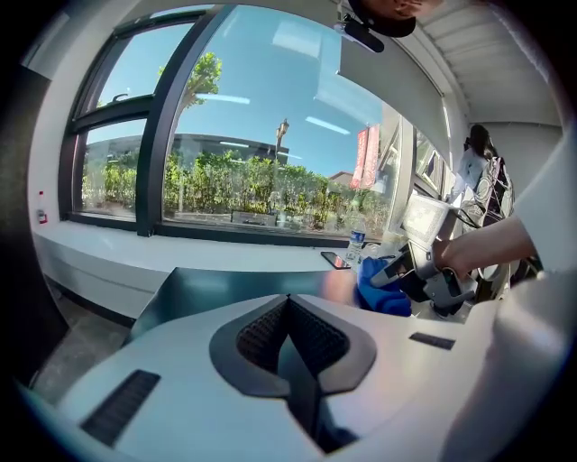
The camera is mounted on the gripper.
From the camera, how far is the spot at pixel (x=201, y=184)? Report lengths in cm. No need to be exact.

62

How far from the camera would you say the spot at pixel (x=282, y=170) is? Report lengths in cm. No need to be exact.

71

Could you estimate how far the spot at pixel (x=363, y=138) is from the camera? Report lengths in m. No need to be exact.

0.79

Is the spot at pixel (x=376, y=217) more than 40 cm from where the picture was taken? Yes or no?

Yes

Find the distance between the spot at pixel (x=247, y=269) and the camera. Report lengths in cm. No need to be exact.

45

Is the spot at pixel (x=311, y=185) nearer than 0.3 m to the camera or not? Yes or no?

No

